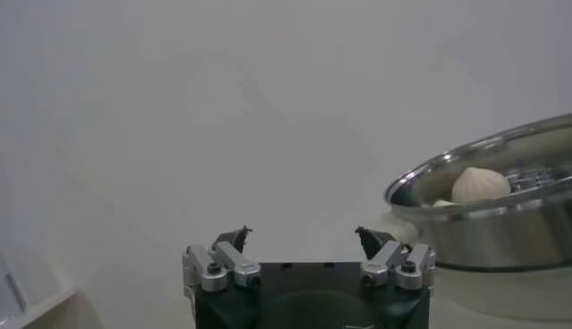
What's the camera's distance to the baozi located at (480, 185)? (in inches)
That's 16.0in.
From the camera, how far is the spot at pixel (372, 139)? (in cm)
64.5cm.
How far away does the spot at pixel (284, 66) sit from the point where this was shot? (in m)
Its depth is about 0.634m.
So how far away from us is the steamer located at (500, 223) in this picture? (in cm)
Roughly 25.0cm from the viewpoint.
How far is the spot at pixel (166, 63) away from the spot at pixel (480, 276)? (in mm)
Looks like 664mm.
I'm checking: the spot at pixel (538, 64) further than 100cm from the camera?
No.
